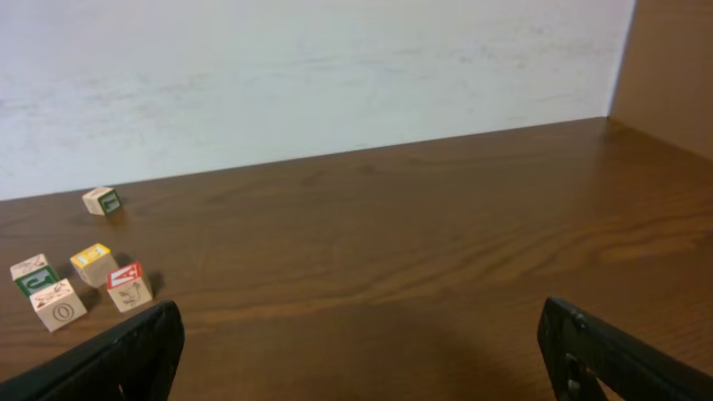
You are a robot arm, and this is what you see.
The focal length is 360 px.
Could you estimate how far the spot at 330,364 is from the camera? I need it in m. No need to be exact. Use a full sentence.
Answer: The spot at 330,364 lies at roughly 0.27 m from the camera.
Can you tell me whether the spot at 359,27 or the spot at 64,241 is closer to the camera? Use a full sentence.
Answer: In the comparison between the spot at 359,27 and the spot at 64,241, the closer to the camera is the spot at 64,241.
Determine whether the spot at 448,227 is positioned farther from the camera than the spot at 567,380. Write 1 for yes and 0 for no.
Answer: 1
Tell me the distance between the spot at 359,27 and the spot at 64,241. I need it in m. No need to be exact. Use a full sentence.
Answer: The real-world distance between the spot at 359,27 and the spot at 64,241 is approximately 0.48 m.
Of the spot at 251,297 and the spot at 250,147, which has the smaller depth? Use a full sentence.
Answer: Comparing how far the spot at 251,297 and the spot at 250,147 are from the camera, the nearer is the spot at 251,297.
Tell me the distance between the spot at 250,147 and the spot at 567,380. I need it in m. No need to be exact. Use a full sentence.
Answer: The distance of the spot at 250,147 from the spot at 567,380 is about 0.57 m.
I'd like to know the distance between the spot at 251,297 and the spot at 330,364. I need it in m. No need to be exact. Use a full sentence.
Answer: The distance from the spot at 251,297 to the spot at 330,364 is 0.11 m.
